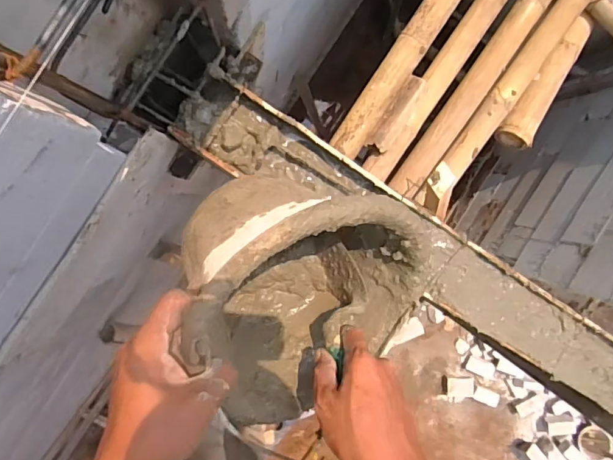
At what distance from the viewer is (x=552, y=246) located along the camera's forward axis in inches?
72.29

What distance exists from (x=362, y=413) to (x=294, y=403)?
0.120 m

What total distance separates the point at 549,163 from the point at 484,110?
49.27 inches

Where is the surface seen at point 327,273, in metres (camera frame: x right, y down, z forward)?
(0.025, 0.050, 0.540)

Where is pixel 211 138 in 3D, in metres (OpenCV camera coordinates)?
(-0.143, -0.139, 0.724)

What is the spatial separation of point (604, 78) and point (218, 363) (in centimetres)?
235.5

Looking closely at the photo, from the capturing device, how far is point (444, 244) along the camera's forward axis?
758 mm

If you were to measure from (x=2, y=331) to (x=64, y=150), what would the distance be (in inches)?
11.24

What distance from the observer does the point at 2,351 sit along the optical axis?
0.629 m

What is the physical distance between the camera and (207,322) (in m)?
0.354

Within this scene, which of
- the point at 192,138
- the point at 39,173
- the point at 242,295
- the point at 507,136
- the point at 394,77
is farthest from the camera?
the point at 507,136

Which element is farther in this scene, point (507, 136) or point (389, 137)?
point (507, 136)

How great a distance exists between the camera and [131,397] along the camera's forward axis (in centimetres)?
33.3

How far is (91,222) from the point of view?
630 millimetres

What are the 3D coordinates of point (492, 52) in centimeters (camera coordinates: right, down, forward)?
(45.7, -43.4, 113.4)

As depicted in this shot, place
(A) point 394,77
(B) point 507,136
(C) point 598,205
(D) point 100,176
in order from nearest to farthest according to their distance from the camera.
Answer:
(D) point 100,176, (A) point 394,77, (B) point 507,136, (C) point 598,205

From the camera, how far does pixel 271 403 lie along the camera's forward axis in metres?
0.478

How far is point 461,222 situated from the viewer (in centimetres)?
269.0

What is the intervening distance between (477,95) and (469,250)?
54.3 cm

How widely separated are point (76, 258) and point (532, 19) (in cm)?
111.1

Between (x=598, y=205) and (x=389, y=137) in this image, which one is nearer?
(x=389, y=137)

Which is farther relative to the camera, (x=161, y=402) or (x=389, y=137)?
(x=389, y=137)

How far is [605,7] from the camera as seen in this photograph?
118.1 centimetres
